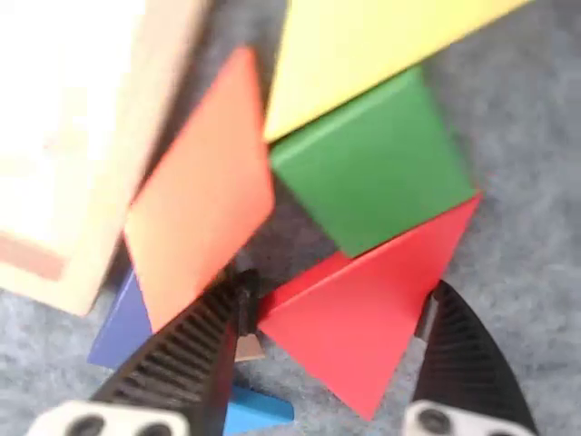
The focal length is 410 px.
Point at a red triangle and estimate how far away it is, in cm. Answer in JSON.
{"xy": [364, 332], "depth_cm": 11.7}
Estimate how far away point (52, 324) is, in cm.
13.7
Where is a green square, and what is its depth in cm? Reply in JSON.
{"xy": [371, 173], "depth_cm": 8.8}
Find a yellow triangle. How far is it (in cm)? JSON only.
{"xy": [381, 46], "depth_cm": 7.4}
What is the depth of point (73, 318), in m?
0.135
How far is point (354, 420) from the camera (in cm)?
15.4
